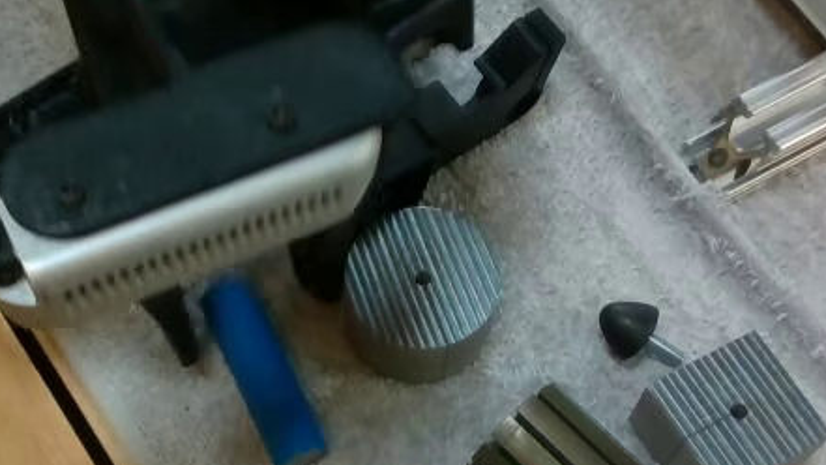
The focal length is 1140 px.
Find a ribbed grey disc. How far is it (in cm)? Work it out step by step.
Location: (422, 274)
Opposite edges: (423, 207), (423, 381)
Size in the image = 381 - 207 = 174 px
True size: about 5.5 cm
Distance from the camera = focal length * true size / size in the image = 1140 * 5.5 / 174 = 36.0 cm
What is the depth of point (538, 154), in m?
0.401
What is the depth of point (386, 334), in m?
0.349
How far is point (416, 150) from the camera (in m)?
0.362
